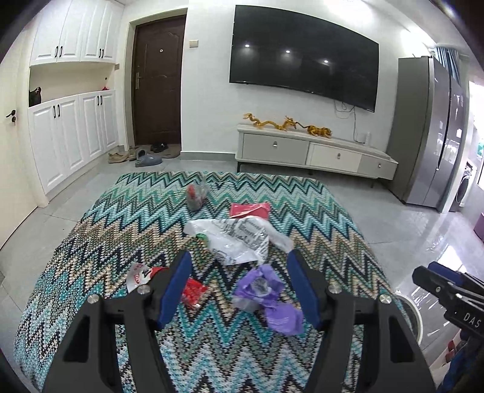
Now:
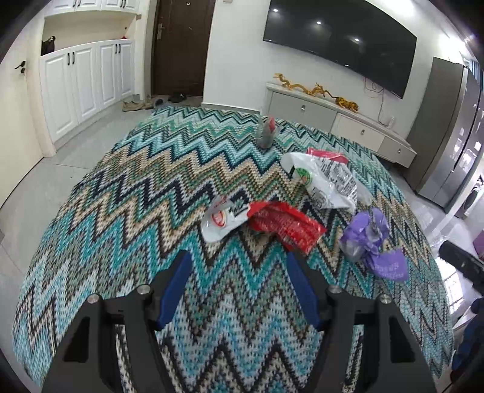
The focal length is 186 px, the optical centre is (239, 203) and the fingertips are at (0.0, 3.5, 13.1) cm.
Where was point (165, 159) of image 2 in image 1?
[133, 231]
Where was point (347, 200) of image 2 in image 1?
[254, 253]
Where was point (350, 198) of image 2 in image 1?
[258, 251]
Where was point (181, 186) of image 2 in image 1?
[142, 255]
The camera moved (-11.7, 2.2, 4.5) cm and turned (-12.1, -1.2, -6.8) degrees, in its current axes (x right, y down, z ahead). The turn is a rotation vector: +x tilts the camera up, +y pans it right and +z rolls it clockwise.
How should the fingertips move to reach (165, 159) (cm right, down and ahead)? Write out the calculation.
Same point in image 1: (133, 231)
Lens distortion: too large to triangulate
Depth ≈ 24.6 cm
Right of the camera ≈ -10.6 cm
Down from the camera ≈ -6.3 cm
Offset = (right, down, depth) - fingertips = (-10.6, -6.3, 24.6) - (0.0, 3.5, 13.1) = (-10.6, -9.8, 11.5) cm
Is that point where the fingertips would close? no
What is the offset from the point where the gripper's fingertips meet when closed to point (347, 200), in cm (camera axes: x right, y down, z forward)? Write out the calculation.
Same point in image 1: (254, 253)
Lens distortion: too large to triangulate
Depth ≈ 21.0 cm
Right of the camera ≈ 13.9 cm
Down from the camera ≈ -0.4 cm
Offset = (right, down, depth) - fingertips = (13.9, -0.4, 21.0) - (0.0, 3.5, 13.1) = (13.9, -3.9, 7.9) cm
Is that point where the fingertips would close? no
